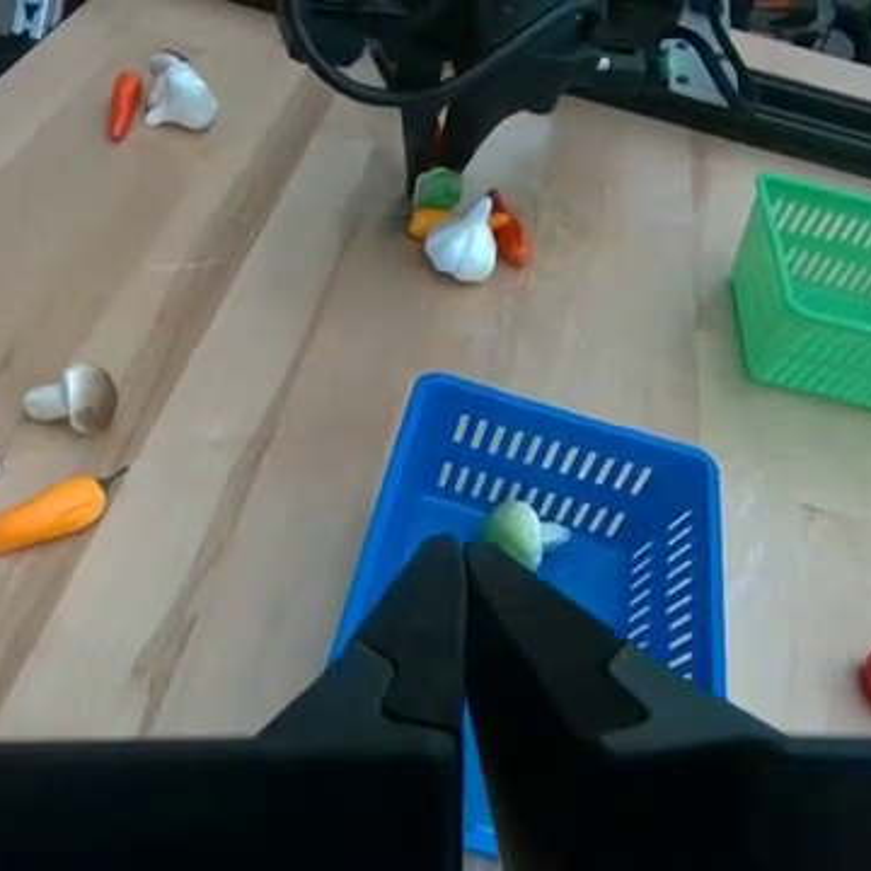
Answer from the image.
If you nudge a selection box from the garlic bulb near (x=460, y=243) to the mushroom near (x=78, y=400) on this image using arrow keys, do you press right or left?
left
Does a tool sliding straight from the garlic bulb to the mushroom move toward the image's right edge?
no
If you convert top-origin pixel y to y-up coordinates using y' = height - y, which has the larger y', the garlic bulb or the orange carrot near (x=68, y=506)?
the garlic bulb
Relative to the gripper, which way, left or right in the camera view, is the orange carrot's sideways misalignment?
left
